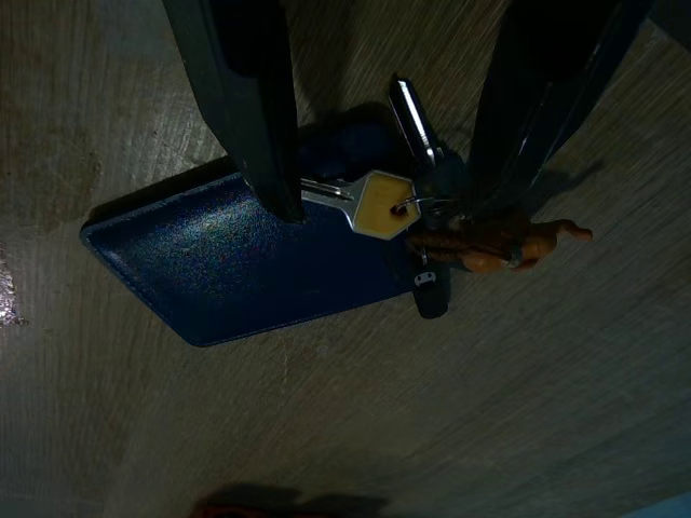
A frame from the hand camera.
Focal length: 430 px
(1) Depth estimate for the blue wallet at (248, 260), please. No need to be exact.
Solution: The blue wallet at (248, 260) lies at roughly 15 cm from the camera.
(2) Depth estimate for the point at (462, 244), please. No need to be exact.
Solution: The point at (462, 244) lies at roughly 14 cm from the camera.
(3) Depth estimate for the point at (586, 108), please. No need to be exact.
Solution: The point at (586, 108) lies at roughly 7 cm from the camera.
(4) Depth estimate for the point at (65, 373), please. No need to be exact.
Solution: The point at (65, 373) lies at roughly 21 cm from the camera.
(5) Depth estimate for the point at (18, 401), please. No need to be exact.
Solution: The point at (18, 401) lies at roughly 22 cm from the camera.
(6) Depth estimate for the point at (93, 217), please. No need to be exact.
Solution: The point at (93, 217) lies at roughly 14 cm from the camera.
